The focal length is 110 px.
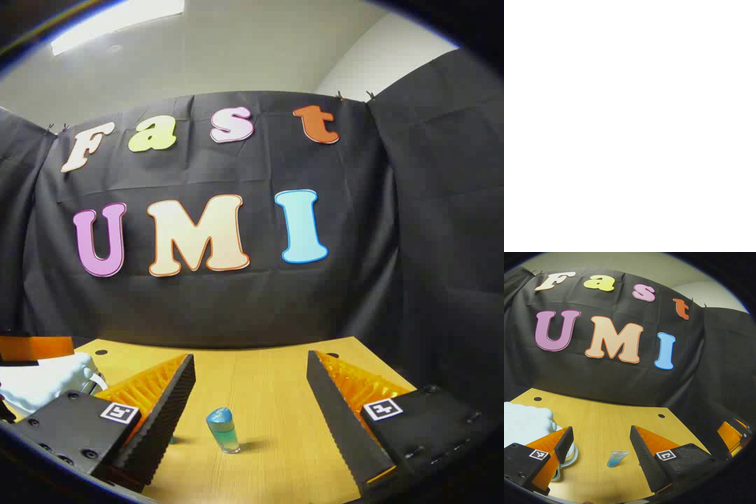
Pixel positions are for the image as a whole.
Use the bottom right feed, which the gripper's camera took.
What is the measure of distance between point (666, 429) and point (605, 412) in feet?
1.30

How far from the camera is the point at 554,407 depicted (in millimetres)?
503

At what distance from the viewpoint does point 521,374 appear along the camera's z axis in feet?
1.67

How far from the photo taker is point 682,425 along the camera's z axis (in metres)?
0.68

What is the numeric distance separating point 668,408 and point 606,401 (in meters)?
0.51

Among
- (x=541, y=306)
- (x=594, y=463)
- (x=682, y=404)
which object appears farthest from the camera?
(x=682, y=404)

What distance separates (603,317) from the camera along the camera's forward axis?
0.55 meters

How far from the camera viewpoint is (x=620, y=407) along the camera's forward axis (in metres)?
0.72

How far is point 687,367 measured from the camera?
80.2cm

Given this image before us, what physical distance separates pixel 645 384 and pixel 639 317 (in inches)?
19.66

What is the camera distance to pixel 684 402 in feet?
2.53

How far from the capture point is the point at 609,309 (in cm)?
54.2

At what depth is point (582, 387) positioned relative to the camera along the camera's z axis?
65.6 centimetres

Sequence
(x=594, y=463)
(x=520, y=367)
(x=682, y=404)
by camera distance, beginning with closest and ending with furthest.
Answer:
(x=594, y=463) < (x=520, y=367) < (x=682, y=404)

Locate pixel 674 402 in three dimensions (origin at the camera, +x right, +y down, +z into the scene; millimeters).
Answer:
(360, 209, 833)

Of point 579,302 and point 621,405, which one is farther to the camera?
point 621,405

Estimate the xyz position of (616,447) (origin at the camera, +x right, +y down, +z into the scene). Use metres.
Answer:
(-0.035, 0.327, 0.381)

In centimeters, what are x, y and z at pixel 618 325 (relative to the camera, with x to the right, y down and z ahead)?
(-5.3, -35.0, 59.4)

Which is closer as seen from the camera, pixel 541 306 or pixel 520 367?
pixel 541 306

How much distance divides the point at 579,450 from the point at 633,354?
62.7 centimetres

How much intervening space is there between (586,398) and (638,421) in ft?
1.23

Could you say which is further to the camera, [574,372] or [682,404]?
[682,404]

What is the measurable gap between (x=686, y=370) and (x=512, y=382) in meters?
1.35
